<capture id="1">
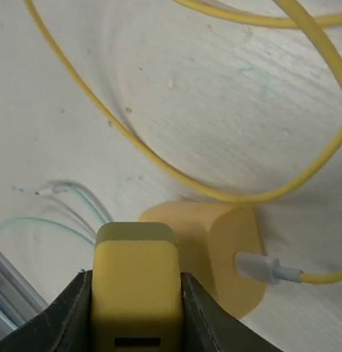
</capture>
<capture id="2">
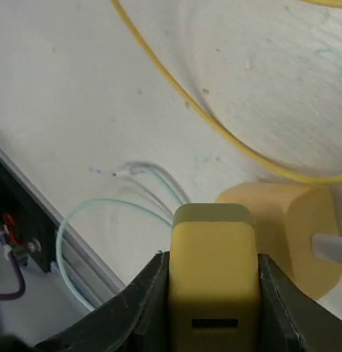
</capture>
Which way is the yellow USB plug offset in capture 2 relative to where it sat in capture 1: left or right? Right
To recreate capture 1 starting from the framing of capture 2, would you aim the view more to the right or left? Right
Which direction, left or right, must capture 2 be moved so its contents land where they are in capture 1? Left
